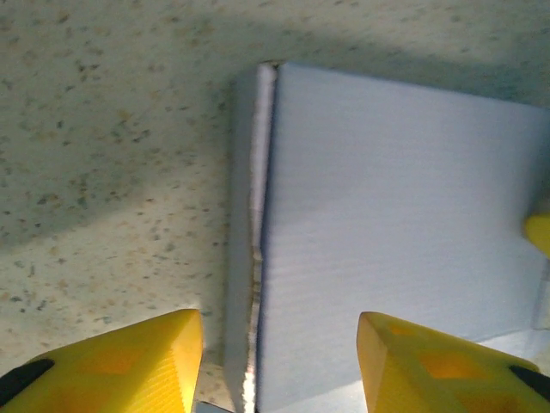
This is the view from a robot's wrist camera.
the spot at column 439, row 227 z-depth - 6 inches.
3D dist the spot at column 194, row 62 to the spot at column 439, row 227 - 5 inches.
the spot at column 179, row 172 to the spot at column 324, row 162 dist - 2 inches.
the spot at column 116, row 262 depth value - 5 inches.
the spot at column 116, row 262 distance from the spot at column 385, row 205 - 4 inches.
